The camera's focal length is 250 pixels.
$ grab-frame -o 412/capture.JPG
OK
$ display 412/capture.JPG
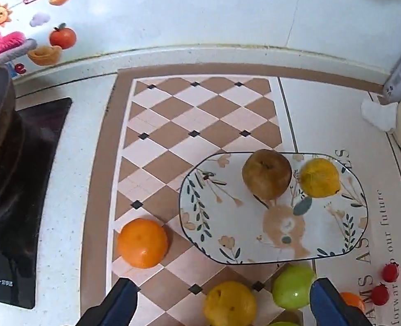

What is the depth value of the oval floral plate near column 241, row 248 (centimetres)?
31.2
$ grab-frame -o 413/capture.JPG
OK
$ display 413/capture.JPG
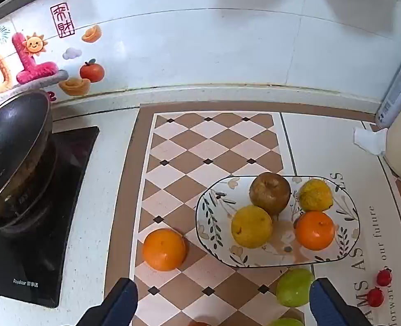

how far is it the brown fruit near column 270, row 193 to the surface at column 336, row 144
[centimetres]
26.3
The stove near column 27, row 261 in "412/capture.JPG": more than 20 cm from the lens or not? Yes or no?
yes
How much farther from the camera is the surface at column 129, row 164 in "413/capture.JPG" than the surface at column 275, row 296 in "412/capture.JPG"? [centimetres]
23.1
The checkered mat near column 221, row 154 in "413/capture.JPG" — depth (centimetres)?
49.8
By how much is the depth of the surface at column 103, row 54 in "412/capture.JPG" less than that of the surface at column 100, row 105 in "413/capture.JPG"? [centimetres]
12.0
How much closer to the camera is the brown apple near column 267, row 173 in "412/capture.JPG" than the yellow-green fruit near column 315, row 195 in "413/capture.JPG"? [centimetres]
5.8
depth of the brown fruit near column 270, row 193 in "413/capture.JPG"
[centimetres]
36.4
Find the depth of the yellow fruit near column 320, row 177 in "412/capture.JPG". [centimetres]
31.1
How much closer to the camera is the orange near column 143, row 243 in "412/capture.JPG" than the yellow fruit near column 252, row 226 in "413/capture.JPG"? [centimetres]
4.5
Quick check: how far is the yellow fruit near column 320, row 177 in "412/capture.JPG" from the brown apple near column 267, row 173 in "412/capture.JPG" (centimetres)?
7.7
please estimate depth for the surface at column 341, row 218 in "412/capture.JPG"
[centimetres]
33.1
